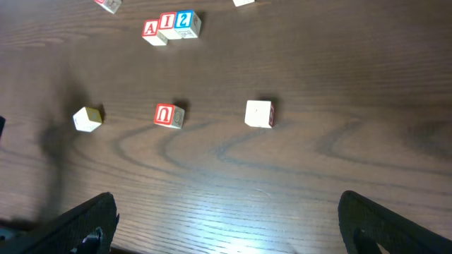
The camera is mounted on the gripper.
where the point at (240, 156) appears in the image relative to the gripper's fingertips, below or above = above
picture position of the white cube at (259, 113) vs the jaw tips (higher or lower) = higher
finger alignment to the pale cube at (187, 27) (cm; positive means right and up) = [-5.7, +6.4]
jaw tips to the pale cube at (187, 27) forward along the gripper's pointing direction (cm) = 30.2
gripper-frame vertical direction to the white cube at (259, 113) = down
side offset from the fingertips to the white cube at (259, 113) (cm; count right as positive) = +4.2
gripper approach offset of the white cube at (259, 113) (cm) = 19.1
